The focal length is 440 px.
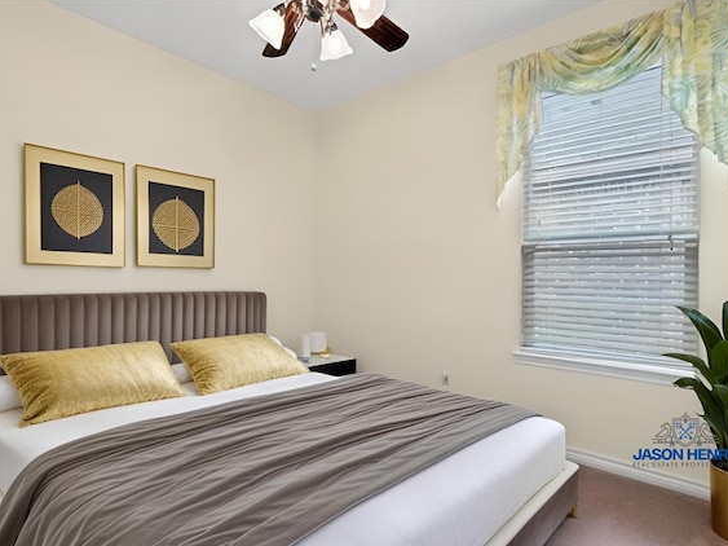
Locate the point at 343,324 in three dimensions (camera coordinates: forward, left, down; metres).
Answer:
(4.27, 0.21, 0.50)

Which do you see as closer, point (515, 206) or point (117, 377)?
point (117, 377)

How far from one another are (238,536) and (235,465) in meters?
0.40

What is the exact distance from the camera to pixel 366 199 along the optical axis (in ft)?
13.4

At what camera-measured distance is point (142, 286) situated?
10.4ft

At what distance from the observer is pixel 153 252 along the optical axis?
321 centimetres

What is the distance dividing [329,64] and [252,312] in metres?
2.14

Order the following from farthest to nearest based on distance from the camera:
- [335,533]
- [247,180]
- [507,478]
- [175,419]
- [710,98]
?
[247,180]
[710,98]
[175,419]
[507,478]
[335,533]

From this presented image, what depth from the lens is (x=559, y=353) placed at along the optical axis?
3.02 m

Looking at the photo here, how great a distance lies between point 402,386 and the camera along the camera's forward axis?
8.85 feet

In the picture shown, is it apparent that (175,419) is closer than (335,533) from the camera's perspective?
No

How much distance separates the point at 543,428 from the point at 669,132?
1.88 meters

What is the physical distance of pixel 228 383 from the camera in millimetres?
2767

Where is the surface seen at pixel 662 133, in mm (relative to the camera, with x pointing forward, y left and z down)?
(2645, -1756, -818)

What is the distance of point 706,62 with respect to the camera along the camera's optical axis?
243 cm

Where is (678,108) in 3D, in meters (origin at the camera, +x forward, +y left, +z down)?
(2.50, -1.75, -0.92)

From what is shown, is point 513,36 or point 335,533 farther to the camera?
point 513,36

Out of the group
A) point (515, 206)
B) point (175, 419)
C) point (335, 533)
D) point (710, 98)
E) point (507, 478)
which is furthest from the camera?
point (515, 206)

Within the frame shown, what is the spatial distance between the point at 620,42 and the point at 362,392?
2606mm

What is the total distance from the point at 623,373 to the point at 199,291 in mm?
3040

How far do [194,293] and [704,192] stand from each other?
339 centimetres

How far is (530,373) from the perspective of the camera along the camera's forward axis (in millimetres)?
3116

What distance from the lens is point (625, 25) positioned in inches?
106
